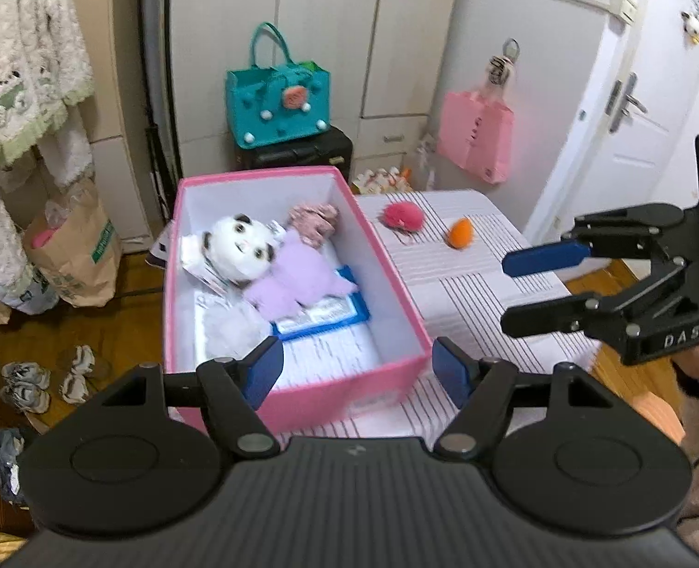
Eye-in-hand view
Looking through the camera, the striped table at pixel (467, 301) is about 45.3 cm away.
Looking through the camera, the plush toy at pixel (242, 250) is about 33.0 cm away.
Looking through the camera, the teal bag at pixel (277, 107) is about 85.5 cm away.
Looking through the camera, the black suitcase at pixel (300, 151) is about 95.3 cm away.
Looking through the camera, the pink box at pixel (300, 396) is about 23.6 cm away.
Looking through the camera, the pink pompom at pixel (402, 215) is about 51.4 cm away.
